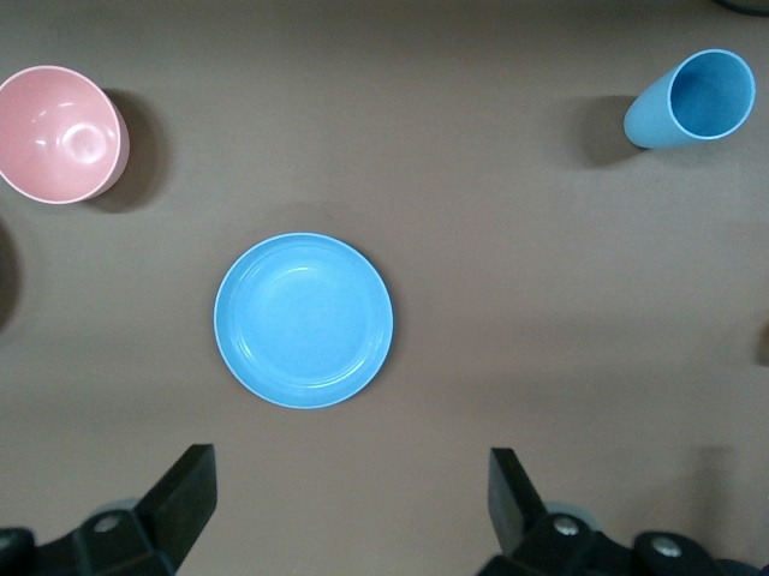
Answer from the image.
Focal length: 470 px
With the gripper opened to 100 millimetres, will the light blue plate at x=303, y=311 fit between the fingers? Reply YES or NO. NO
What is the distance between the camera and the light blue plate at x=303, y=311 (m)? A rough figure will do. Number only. 0.54
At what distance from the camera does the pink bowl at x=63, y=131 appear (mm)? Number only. 507
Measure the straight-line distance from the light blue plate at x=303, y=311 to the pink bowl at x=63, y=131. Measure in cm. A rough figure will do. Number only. 33
